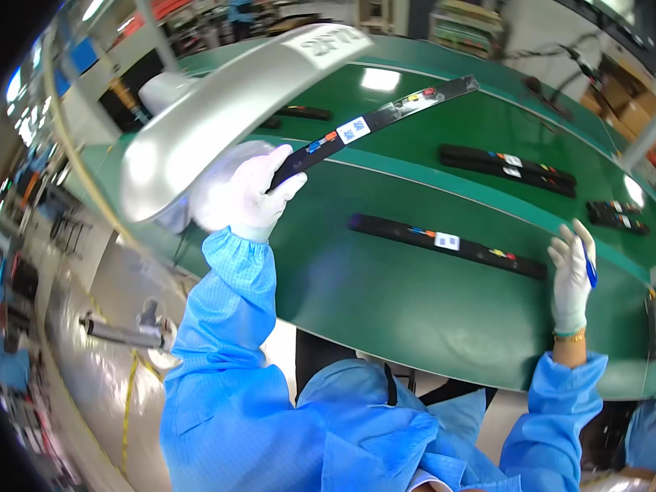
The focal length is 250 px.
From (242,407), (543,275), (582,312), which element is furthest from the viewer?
(543,275)

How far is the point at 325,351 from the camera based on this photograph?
22.82 inches

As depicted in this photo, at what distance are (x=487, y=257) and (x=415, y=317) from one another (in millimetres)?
147

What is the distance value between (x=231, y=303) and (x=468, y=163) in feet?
1.527

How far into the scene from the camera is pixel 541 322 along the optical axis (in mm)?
282

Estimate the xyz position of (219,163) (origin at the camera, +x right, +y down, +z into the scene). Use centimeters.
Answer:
(-21.3, -15.9, 43.8)

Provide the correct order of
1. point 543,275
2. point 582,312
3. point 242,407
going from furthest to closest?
point 543,275 → point 582,312 → point 242,407

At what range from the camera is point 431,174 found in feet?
1.331

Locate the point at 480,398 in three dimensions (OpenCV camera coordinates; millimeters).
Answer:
(363, 377, 448)

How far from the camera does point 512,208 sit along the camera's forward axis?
0.344 m

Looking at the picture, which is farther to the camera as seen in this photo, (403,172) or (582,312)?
(403,172)

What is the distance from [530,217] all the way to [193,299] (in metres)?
0.555

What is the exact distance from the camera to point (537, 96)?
49.8cm

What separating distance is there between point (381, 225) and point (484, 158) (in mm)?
253

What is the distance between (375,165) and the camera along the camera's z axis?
1.440ft

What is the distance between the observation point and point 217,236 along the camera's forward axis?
0.314 m

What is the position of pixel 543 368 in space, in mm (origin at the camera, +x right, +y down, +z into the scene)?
(305, 178, 227)

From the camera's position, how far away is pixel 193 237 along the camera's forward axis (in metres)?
0.460

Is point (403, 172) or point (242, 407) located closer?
point (242, 407)

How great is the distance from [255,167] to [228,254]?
0.355 ft

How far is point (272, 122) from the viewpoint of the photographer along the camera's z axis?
52.1 cm

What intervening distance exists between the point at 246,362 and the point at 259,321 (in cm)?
6.6
